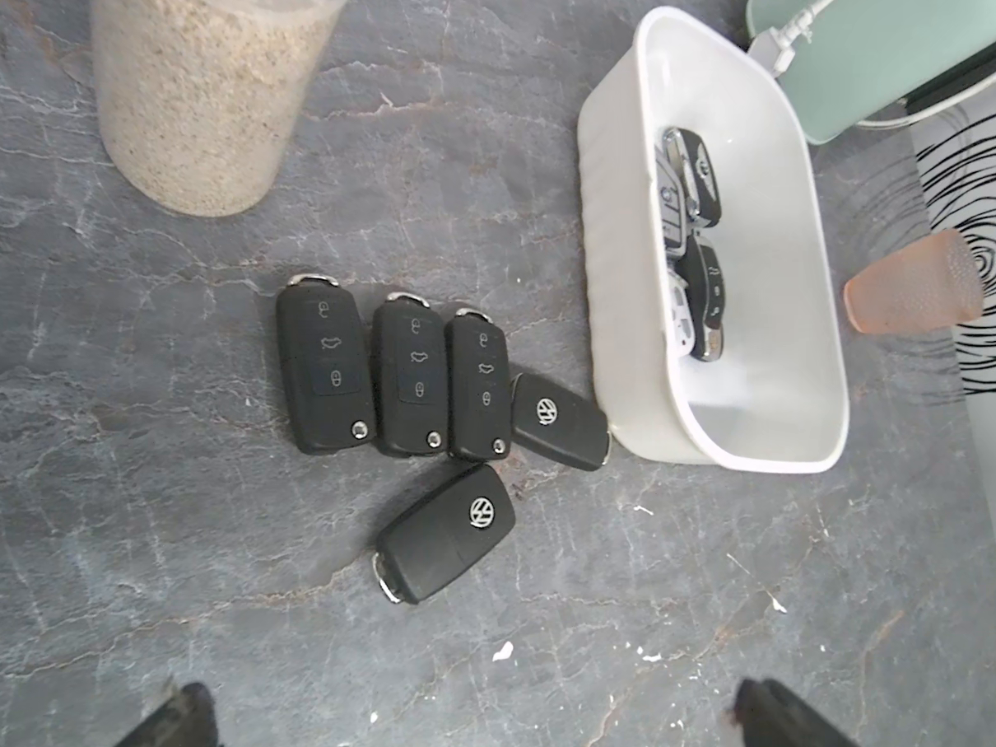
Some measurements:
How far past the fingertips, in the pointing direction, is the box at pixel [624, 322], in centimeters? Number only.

21.9

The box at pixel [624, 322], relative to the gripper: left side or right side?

right

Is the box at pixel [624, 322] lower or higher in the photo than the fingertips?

higher

